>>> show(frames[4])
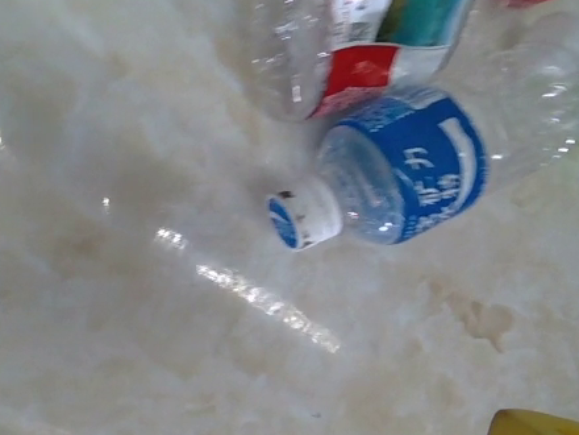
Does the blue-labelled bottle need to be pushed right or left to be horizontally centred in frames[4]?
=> left
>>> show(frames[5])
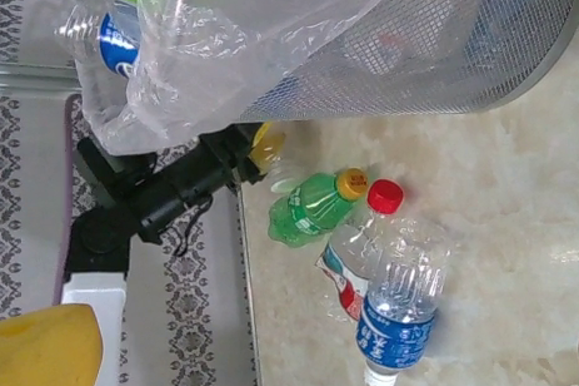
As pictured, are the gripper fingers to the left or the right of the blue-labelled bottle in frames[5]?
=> left
